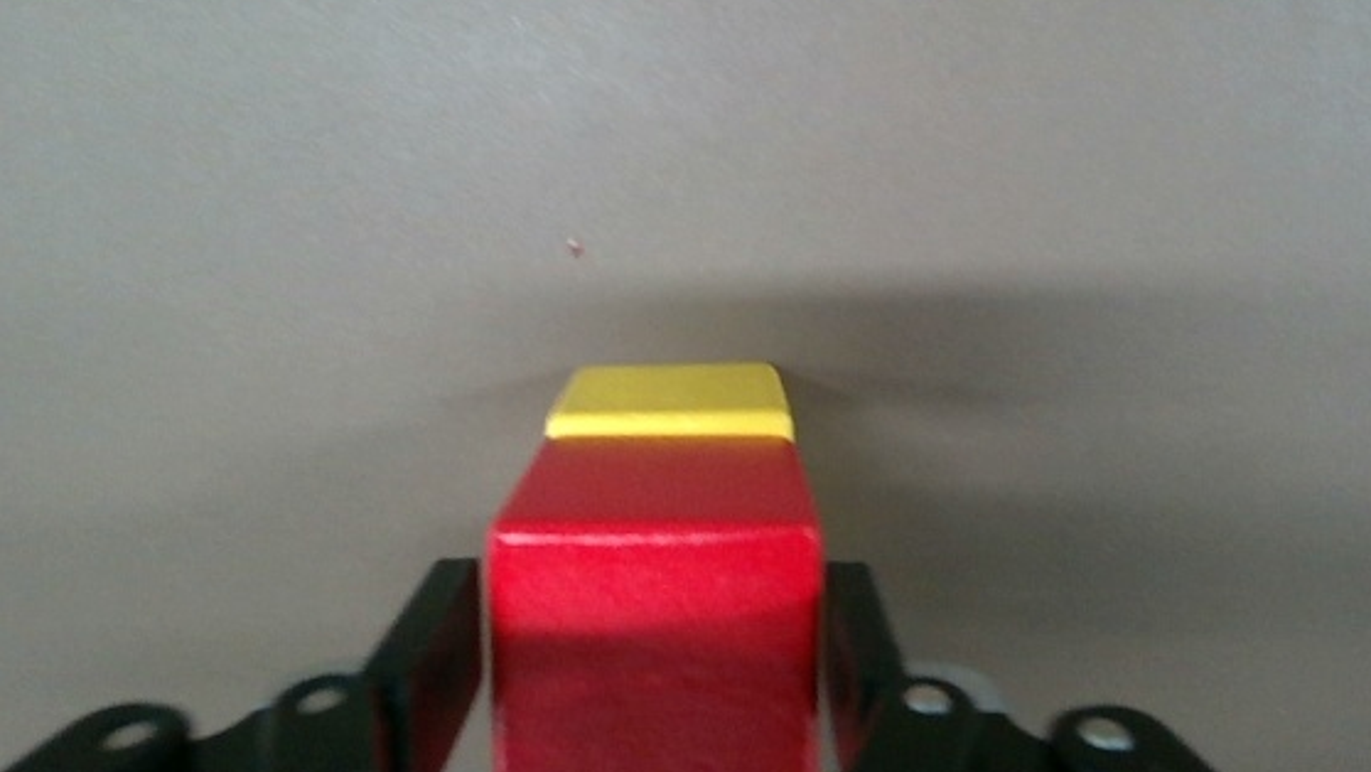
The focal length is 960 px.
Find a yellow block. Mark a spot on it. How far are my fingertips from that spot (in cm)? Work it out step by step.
Where the fingertips would meet: pixel (650, 609), depth ≈ 16.4 cm
Yellow block: pixel (733, 397), depth ≈ 20.3 cm
Ahead = object depth − fingertip depth = 20.3 − 16.4 = 3.9 cm
Right of the fingertips ≈ 1.5 cm
Down from the fingertips ≈ -3.1 cm
Straight-line distance = √(ahead² + right² + down²) = √(3.9² + 1.5² + (-3.1)²) = 5.2 cm
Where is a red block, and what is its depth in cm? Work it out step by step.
Location: (657, 564)
Edges: (492, 630), (814, 630)
Span in pixels = 814 − 492 = 322 px
Real span ≈ 4.8 cm
Distance = focal length × real span ÷ span in pixels = 960 × 4.8 ÷ 322 = 14.3 cm
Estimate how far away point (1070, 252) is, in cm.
23.7
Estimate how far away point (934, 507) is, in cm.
24.3
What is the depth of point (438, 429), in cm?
23.9
